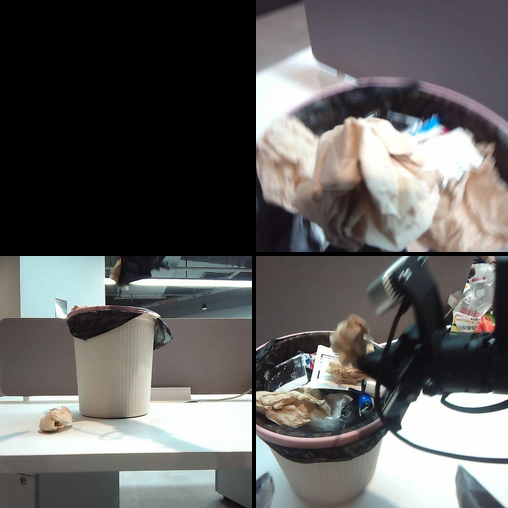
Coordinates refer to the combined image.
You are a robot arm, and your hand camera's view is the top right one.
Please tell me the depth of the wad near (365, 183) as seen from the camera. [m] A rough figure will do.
0.08
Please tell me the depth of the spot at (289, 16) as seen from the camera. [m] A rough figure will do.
2.84
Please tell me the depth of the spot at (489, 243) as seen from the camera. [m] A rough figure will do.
0.15
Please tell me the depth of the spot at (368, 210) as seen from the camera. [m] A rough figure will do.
0.09
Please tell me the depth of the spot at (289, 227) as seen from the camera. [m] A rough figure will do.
0.17
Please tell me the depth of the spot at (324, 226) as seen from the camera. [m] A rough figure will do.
0.09
